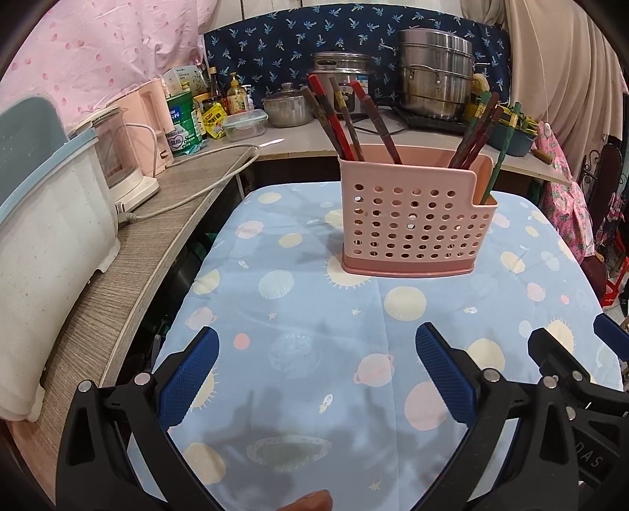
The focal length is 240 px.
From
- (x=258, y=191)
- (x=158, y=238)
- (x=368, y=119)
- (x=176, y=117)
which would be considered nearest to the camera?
(x=158, y=238)

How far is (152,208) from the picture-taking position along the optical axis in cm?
36.7

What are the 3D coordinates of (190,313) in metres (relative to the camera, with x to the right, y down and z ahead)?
(-0.161, 0.076, 0.277)

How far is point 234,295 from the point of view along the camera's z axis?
29.4 cm

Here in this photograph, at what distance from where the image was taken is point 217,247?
36.5 centimetres

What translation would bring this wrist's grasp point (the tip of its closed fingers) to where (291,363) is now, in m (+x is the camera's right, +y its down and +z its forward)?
(-0.023, 0.075, 0.095)

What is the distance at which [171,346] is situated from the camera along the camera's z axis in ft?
0.80

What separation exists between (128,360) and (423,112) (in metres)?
1.11

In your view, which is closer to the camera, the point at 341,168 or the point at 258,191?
the point at 341,168

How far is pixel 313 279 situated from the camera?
0.30 meters

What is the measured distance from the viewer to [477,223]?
23.2cm

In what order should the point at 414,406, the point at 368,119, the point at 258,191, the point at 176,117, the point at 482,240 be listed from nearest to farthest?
the point at 414,406 < the point at 482,240 < the point at 258,191 < the point at 176,117 < the point at 368,119

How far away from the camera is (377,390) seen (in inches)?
7.74

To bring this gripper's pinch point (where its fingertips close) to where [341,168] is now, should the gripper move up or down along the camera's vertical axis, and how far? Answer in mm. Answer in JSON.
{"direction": "up", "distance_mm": 118}

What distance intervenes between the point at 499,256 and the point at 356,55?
2.506 ft

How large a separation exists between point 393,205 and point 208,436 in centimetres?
29.7

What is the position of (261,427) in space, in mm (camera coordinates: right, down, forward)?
(-50, 159, 178)

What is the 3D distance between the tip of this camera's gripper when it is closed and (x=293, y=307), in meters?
0.15

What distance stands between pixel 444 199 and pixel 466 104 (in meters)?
0.72

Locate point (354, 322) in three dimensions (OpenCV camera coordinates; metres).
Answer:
(0.043, 0.073, 0.254)

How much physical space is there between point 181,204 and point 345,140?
0.30 m

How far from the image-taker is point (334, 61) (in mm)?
617

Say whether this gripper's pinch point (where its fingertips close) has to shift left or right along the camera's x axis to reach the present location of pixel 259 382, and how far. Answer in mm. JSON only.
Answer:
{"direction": "left", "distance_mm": 55}

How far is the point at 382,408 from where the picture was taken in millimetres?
182

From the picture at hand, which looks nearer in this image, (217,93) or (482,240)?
(482,240)

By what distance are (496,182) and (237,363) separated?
895 millimetres

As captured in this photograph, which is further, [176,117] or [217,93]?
[217,93]
